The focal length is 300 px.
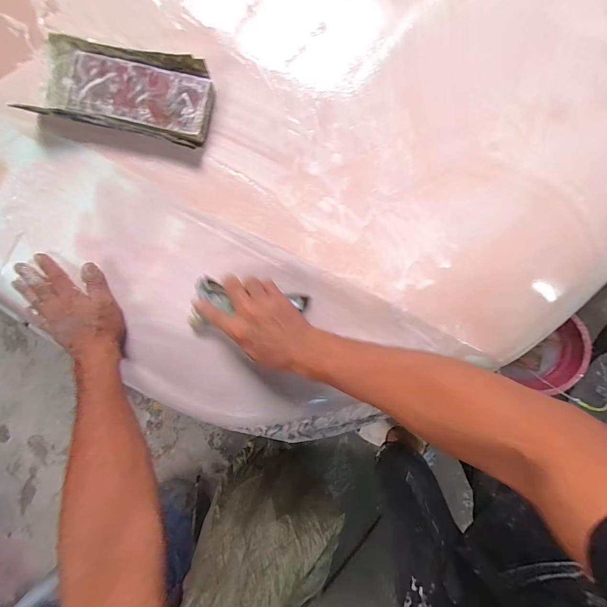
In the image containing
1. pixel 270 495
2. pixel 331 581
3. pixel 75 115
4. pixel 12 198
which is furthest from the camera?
pixel 331 581

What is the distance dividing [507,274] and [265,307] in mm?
351

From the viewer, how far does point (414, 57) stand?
0.370 metres

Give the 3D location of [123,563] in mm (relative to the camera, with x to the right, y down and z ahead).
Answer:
(-148, 214, 254)

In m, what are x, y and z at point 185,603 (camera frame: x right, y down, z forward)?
(-0.396, 1.012, 1.042)

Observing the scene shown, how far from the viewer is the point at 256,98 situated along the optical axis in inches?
15.17

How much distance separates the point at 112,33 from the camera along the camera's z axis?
1.270 ft

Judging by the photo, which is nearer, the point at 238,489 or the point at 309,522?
the point at 309,522

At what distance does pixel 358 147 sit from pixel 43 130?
0.432 meters

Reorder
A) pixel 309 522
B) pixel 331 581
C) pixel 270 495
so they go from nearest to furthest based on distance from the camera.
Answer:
pixel 309 522 → pixel 270 495 → pixel 331 581

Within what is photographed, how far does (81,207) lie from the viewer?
41.6cm

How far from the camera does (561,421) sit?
0.201 m

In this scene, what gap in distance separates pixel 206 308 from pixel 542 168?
48.2cm

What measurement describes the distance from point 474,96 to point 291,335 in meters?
0.388

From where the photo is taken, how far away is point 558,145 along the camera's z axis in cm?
38.7

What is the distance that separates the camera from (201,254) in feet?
1.355

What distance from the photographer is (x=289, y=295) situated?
0.407m

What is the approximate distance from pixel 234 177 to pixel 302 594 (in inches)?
56.63

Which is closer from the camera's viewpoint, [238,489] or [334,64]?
[334,64]

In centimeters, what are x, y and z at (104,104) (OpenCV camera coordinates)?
(-25.6, -25.8, 37.5)

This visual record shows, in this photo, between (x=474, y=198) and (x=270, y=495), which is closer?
(x=474, y=198)

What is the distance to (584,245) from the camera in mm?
424

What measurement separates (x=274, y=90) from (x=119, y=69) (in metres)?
0.200
